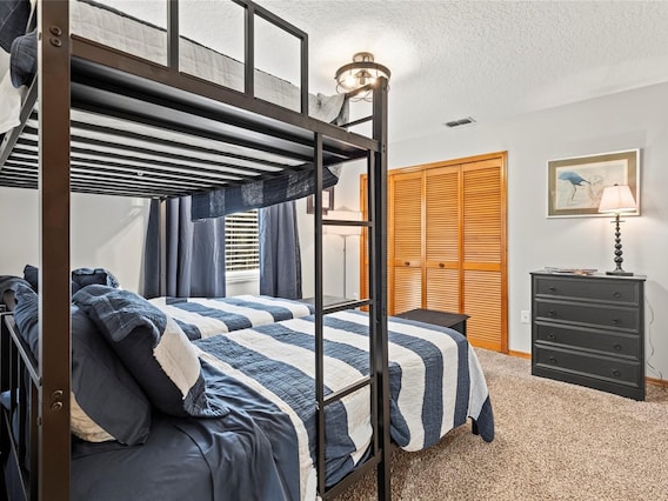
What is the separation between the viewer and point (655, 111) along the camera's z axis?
10.2 feet

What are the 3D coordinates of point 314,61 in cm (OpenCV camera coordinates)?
(-13, -131, 270)

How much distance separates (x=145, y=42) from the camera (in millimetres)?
1123

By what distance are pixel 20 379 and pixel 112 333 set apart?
40cm

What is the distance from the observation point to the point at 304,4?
6.89 ft

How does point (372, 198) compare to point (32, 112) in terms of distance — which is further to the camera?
point (372, 198)

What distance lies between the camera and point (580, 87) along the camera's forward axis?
3.19 meters

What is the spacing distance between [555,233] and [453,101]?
1.59m

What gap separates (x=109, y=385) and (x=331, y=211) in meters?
4.27

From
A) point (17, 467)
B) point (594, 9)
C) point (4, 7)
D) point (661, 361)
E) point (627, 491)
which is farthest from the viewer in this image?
point (661, 361)

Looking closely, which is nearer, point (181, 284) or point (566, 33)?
point (566, 33)

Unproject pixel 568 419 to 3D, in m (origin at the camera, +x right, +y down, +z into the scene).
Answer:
(1.54, 1.11, 2.52)

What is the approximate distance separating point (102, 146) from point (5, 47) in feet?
1.90

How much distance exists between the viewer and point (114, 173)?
7.30 ft

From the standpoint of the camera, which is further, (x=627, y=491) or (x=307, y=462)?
(x=627, y=491)

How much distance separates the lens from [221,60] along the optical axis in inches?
51.1

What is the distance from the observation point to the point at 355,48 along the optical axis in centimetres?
256

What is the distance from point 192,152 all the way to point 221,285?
2563 millimetres

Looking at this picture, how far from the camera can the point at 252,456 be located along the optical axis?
3.84 ft

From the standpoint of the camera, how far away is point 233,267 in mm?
4550

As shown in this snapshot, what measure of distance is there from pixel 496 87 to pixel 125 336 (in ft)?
10.6

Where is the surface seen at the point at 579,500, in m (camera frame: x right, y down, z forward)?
(1.11, 1.13, 1.73)

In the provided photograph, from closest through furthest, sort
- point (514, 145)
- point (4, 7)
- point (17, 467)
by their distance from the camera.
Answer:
point (4, 7) < point (17, 467) < point (514, 145)
